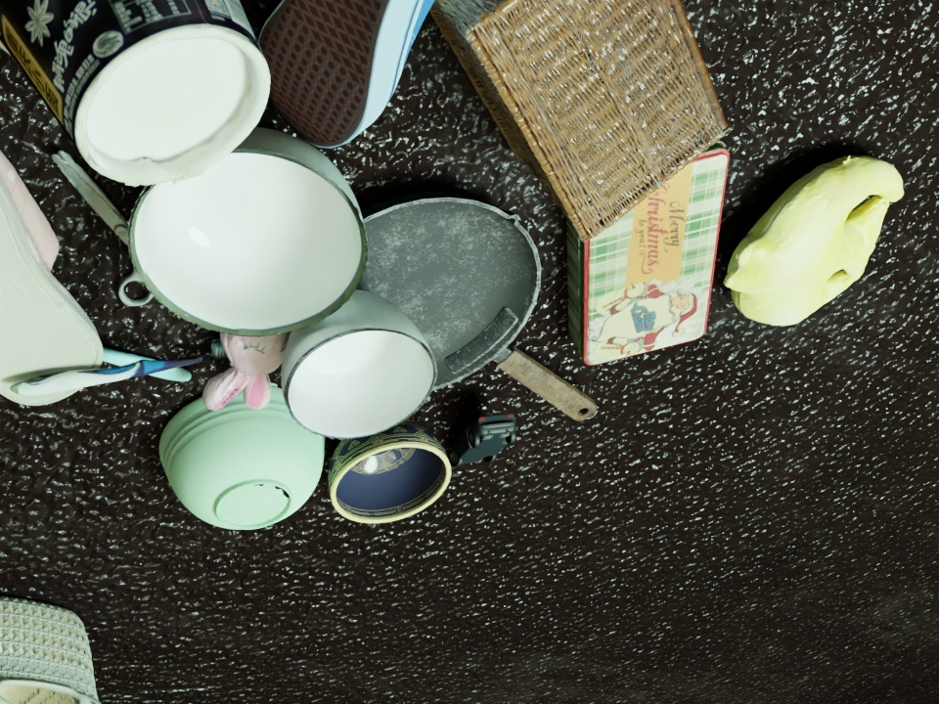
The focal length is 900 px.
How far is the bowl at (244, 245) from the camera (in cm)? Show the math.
Endpoints: (129, 231), (364, 231)
Actual span ≈ 15.7 cm
Span in pixels = 364 − 129 = 235 px
Depth = focal length × actual span / span in pixels = 900 × 15.7 / 235 = 60.1 cm
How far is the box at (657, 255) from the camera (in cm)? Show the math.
Endpoints: (724, 148), (585, 363)
Actual span ≈ 20.9 cm
Span in pixels = √((724 − 585)² + (363 − 148)²) = 256 px
Depth = focal length × actual span / span in pixels = 900 × 20.9 / 256 = 73.5 cm
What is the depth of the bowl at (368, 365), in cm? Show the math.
Endpoints: (291, 414), (418, 328)
Actual span ≈ 11.6 cm
Span in pixels = √((418 − 291)² + (414 − 328)²) = 153 px
Depth = focal length × actual span / span in pixels = 900 × 11.6 / 153 = 68.2 cm
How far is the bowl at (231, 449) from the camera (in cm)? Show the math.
Endpoints: (159, 457), (324, 457)
Actual span ≈ 14.5 cm
Span in pixels = 324 − 159 = 165 px
Depth = focal length × actual span / span in pixels = 900 × 14.5 / 165 = 79.1 cm
